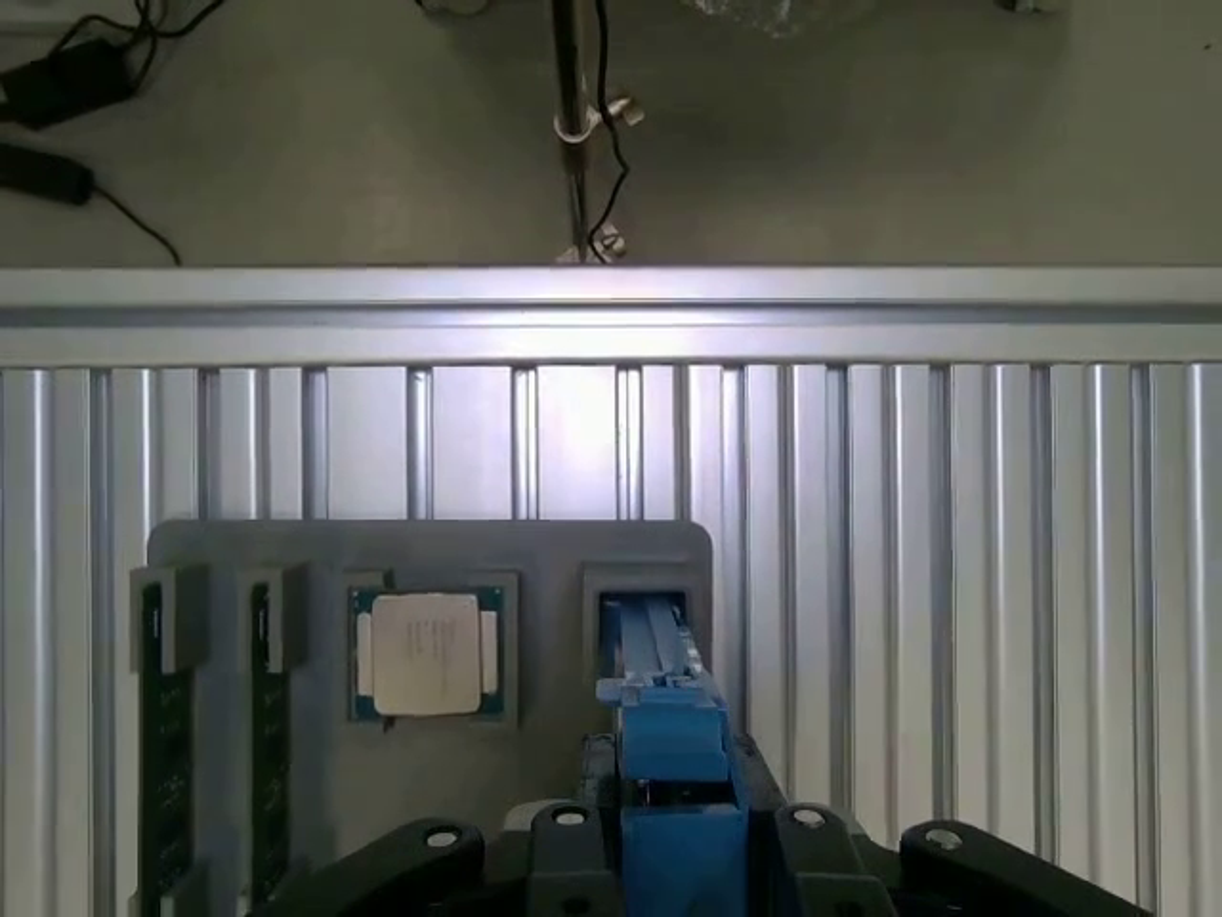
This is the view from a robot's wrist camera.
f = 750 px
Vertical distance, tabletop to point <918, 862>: 18.2 cm.
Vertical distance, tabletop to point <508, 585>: 1.9 cm.
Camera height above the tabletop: 28.6 cm.
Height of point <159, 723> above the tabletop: 2.5 cm.
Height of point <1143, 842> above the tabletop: 0.0 cm.
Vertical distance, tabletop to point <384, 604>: 2.5 cm.
